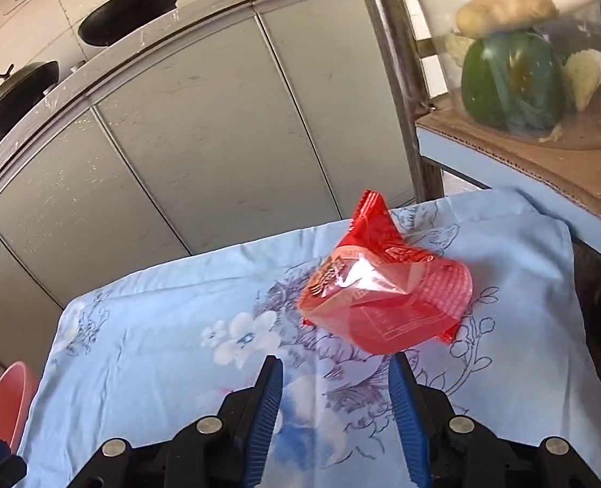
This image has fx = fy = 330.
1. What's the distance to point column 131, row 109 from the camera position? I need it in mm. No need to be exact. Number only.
591
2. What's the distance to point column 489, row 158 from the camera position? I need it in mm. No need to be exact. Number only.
230
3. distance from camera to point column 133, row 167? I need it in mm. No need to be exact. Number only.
652
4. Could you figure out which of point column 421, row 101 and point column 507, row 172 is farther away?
point column 421, row 101
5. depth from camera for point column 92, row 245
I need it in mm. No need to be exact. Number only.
687
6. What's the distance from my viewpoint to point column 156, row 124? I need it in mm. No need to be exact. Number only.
630
